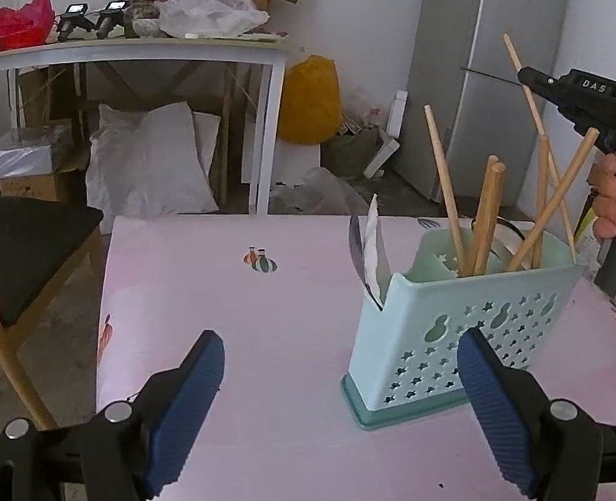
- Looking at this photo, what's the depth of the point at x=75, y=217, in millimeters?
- Approx. 606 millimeters.
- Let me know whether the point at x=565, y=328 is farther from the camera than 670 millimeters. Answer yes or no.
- No.
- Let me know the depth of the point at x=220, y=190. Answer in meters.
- Approx. 1.648 meters.
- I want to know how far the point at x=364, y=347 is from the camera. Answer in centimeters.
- Approx. 26.8 centimeters.
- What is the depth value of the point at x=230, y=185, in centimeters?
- Approx. 175.0 centimeters.
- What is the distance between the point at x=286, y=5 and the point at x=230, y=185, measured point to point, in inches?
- Approx. 40.5 inches.
